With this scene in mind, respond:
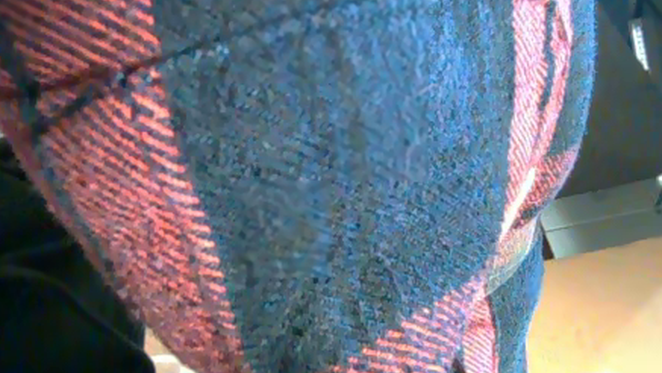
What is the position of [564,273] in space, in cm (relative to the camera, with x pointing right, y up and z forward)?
(38.8, -14.4, 81.9)

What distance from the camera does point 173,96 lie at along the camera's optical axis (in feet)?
0.161

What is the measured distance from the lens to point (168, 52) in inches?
1.89

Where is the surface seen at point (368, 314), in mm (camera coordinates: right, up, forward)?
(4, -15, 59)

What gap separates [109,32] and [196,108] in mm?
11

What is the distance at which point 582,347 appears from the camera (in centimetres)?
73.0

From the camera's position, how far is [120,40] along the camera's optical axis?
0.157ft

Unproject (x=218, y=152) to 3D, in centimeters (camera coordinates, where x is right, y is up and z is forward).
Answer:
(-1.2, 0.4, 5.1)

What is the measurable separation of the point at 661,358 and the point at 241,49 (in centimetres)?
82.2

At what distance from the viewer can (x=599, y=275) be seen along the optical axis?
795 millimetres

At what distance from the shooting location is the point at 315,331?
0.058 m

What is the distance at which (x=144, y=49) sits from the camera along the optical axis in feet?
0.157

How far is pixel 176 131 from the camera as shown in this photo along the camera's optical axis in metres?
0.050

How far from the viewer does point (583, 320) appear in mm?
755
